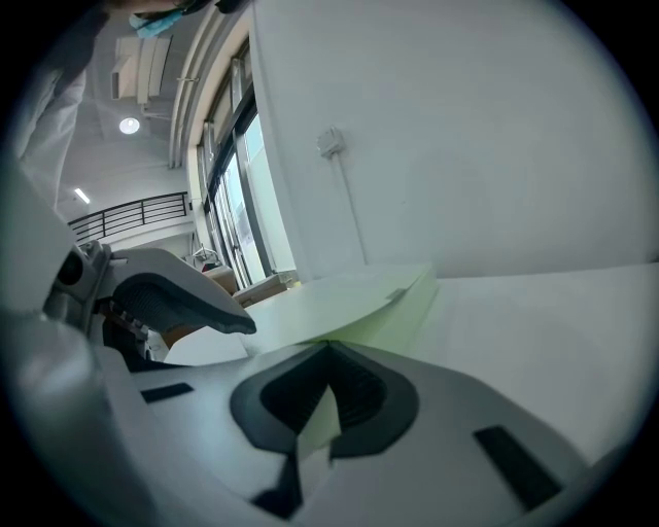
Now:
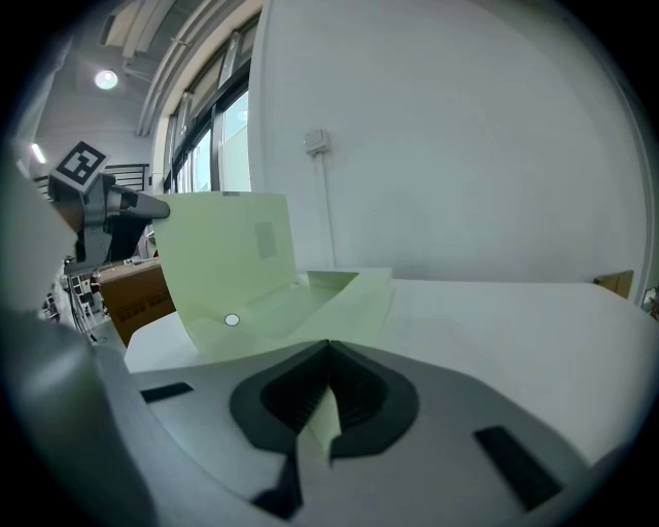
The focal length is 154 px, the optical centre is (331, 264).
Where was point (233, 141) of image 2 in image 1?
[257, 159]
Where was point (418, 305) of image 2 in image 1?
[459, 313]
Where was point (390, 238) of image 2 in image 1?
[424, 233]
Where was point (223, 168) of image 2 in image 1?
[254, 185]
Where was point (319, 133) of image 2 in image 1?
[330, 133]
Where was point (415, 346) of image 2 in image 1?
[450, 371]
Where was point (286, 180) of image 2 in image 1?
[308, 188]
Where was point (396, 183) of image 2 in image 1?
[422, 170]
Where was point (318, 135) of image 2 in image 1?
[329, 135]
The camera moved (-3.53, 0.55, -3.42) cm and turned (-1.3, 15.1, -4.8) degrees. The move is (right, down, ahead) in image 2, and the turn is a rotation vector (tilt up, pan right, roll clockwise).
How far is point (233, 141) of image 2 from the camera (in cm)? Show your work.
Same point in image 1: (257, 159)
Lens distortion: too large to triangulate
Depth by eye ~ 111.3 cm
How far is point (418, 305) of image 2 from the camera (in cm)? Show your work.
Same point in image 1: (459, 313)
Lens distortion: too large to triangulate
Depth by eye ~ 27.3 cm
